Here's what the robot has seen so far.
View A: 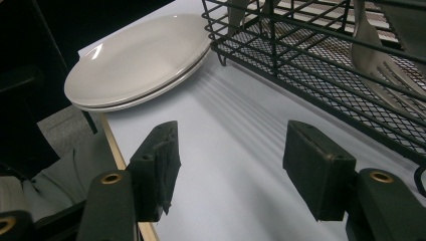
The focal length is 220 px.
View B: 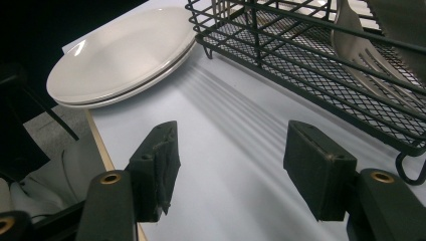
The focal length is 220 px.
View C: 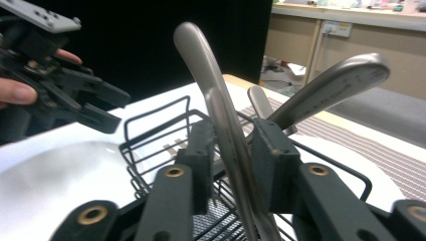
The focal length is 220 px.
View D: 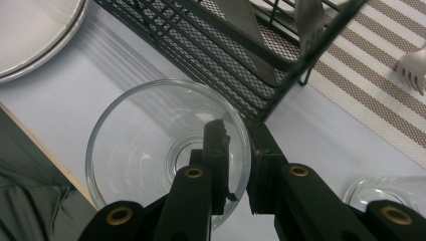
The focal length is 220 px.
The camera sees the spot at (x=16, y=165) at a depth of 27.1 cm.
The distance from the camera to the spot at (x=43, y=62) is 20.2 cm.
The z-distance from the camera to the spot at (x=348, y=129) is 18.9 cm.
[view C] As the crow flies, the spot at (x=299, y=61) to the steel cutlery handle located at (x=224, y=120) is 186.5 cm.
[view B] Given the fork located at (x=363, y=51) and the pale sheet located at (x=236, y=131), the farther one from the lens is the pale sheet.
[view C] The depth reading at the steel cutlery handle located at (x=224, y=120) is 9.1 cm.
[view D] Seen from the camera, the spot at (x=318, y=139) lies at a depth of 18.9 cm.
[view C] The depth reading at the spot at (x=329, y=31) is 148.5 cm.
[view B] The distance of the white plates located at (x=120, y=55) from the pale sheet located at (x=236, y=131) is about 21.5 cm.
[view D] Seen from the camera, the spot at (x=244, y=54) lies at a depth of 19.9 cm.
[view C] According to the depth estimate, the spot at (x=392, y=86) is 134.4 cm from the camera.
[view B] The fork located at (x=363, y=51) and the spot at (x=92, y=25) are 117.3 cm apart.
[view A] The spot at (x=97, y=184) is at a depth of 6.3 cm.
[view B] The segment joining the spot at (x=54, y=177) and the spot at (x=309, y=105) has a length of 31.4 cm.
